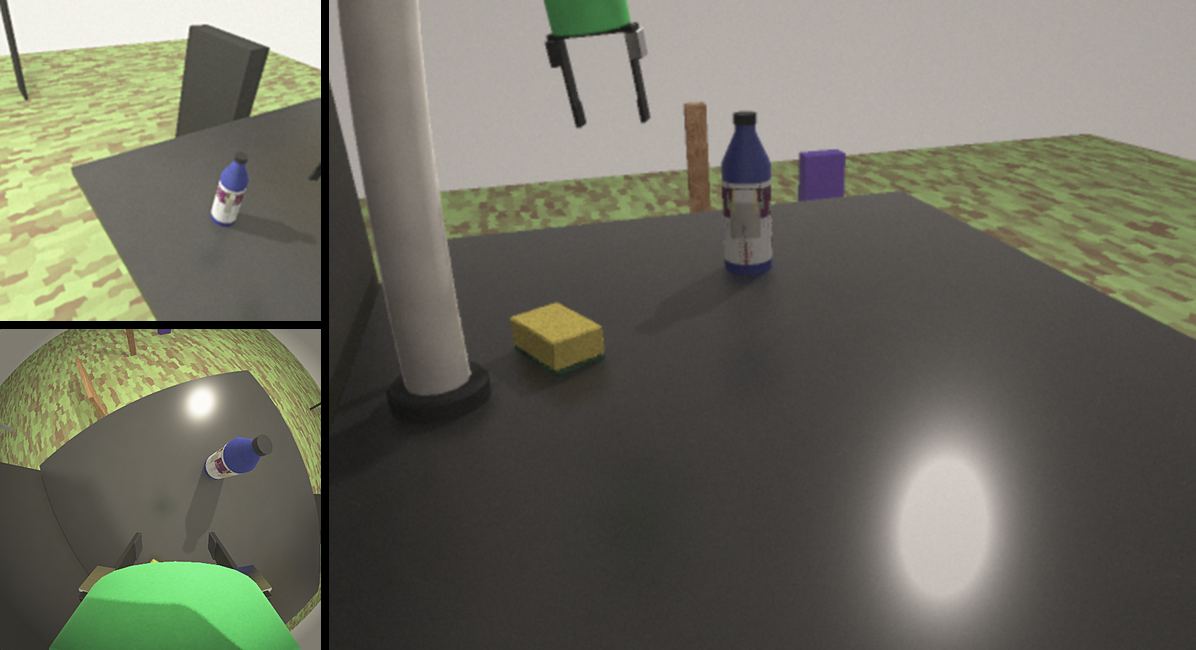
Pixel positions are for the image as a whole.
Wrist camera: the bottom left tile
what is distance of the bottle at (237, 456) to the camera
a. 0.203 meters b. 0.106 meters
a
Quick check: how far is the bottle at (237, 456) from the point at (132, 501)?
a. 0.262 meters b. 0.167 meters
a
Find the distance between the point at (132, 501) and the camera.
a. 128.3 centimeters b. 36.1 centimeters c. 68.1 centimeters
b
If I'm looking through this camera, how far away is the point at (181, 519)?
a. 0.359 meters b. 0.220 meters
a
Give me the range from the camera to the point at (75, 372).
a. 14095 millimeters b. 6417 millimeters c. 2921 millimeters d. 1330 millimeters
d
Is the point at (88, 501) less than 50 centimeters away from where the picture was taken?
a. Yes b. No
a
